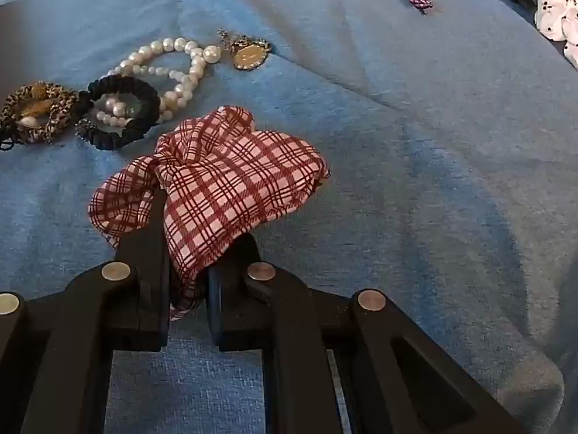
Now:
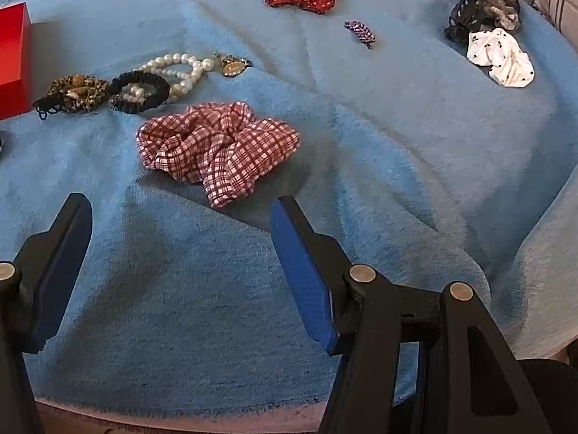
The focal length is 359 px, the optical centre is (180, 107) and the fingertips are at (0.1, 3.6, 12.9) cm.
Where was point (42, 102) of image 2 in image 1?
out of view
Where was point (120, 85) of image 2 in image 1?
[91, 99]
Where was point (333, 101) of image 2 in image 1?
[401, 116]
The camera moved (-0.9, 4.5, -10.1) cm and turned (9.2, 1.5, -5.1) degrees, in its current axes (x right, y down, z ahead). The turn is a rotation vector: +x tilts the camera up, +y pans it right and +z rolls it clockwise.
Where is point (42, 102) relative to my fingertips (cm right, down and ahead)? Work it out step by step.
Same point in image 1: out of view, so can't triangulate
Depth by eye ≈ 29.6 cm
Right of the camera ≈ -11.9 cm
Down from the camera ≈ -0.4 cm
Offset = (right, down, depth) − fingertips = (-11.9, -0.4, 29.6) − (0.1, 3.6, 12.9) = (-12.0, -4.0, 16.7) cm
Would closing now pinch that exact spot? no
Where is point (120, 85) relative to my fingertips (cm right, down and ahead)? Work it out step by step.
Same point in image 1: (91, 99)
Lens distortion: small
Without the rotation = (91, 99) rotated by (-9.2, -1.5, 5.1) degrees = (79, 149)
Shift in y = 149 − 85 = 64 px
Pixels from centre = 149 − 107 = 42 px
Depth = (focal length × move down − pixels from centre × move ahead) / shift = (359 × 4.5 − 42 × (-10.1)) / 64 = (1615.5 − (-424.2)) / 64 = 2039.7 / 64 = 31.9 cm
Right of the camera = (x − centre x) × depth / focal length = (120 − 180) × 31.9 / 359 = -5.3 cm
Down from the camera = (y − centre y) × depth / focal length = (85 − 107) × 31.9 / 359 = -2.0 cm
Offset = (right, down, depth) − fingertips = (-5.3, -2.0, 31.9) − (0.1, 3.6, 12.9) = (-5.4, -5.6, 19.0) cm
Would closing now pinch that exact spot? no
